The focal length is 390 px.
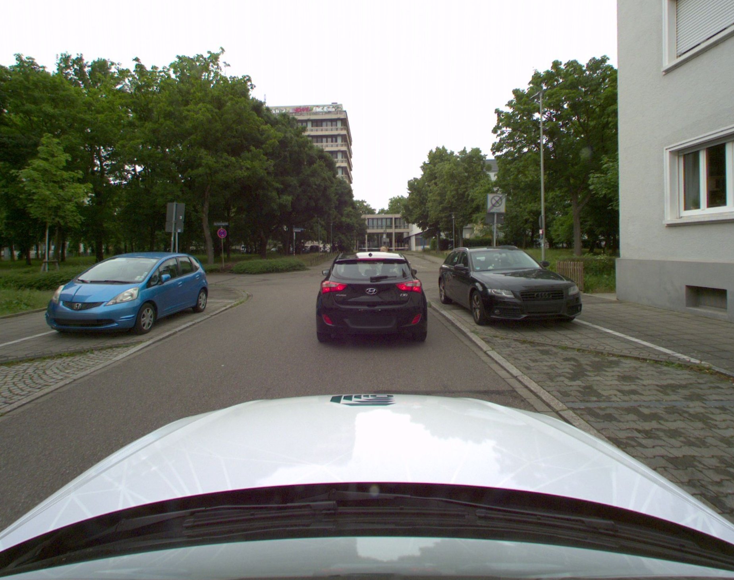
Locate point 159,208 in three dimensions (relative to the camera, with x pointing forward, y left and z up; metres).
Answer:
(28.73, 16.08, 6.21)

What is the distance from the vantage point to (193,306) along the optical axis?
937 centimetres

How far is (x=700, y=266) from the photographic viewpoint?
7.26 meters

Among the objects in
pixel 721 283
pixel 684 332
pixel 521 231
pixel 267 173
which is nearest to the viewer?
pixel 684 332

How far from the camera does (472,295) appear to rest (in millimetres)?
7553

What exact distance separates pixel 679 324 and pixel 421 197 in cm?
4434

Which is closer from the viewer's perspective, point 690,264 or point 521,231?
point 690,264

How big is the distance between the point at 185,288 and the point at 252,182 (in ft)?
68.0

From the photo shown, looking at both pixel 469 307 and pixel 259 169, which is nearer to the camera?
pixel 469 307

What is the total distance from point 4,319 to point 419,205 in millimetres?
44196

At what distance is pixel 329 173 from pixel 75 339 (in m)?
27.1

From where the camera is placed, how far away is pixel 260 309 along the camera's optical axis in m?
10.2

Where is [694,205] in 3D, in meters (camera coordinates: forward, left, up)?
(7.73, -6.48, 1.68)

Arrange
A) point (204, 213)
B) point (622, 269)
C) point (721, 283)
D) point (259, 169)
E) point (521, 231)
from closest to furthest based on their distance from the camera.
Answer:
point (721, 283)
point (622, 269)
point (259, 169)
point (204, 213)
point (521, 231)

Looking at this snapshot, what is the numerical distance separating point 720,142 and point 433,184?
148ft

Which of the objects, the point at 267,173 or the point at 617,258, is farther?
the point at 267,173

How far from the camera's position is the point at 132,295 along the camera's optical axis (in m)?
7.10

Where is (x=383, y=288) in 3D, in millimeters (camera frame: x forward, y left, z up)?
(5910, -229, 36)

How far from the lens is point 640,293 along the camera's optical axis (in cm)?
886

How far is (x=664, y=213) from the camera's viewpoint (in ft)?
26.5

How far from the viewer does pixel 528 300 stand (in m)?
6.58

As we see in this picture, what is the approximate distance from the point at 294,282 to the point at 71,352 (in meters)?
11.8

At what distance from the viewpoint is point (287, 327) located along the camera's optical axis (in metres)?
7.52
